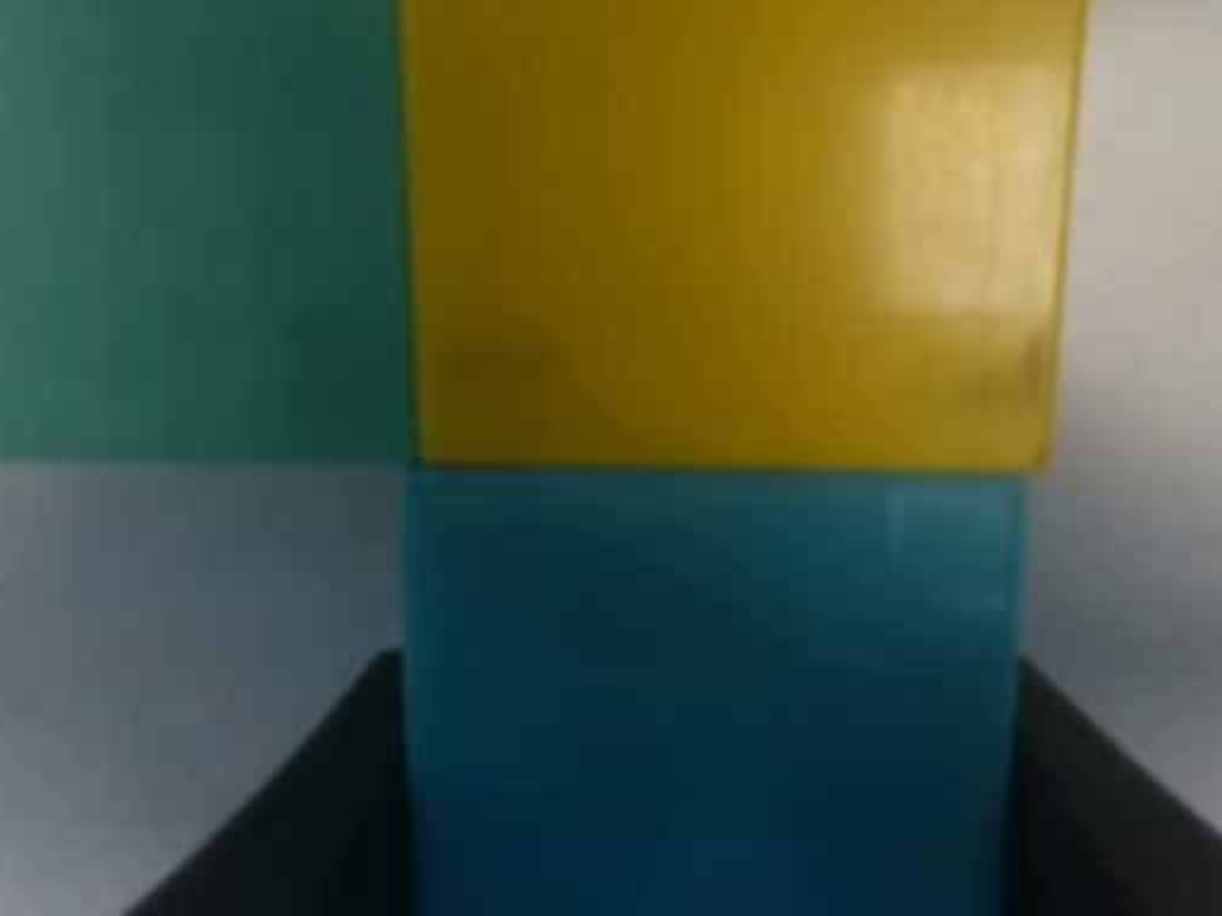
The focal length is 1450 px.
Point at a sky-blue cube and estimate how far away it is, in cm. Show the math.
Position in the image: (716, 701)
Edges: (405, 692), (1015, 692)
Apparent span = 1015 − 405 = 610 px
Actual span ≈ 3.9 cm
Distance = focal length × actual span ÷ apparent span = 1450 × 3.9 ÷ 610 = 9.3 cm
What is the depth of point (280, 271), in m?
0.088
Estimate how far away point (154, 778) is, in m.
0.146
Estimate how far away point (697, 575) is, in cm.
9.1
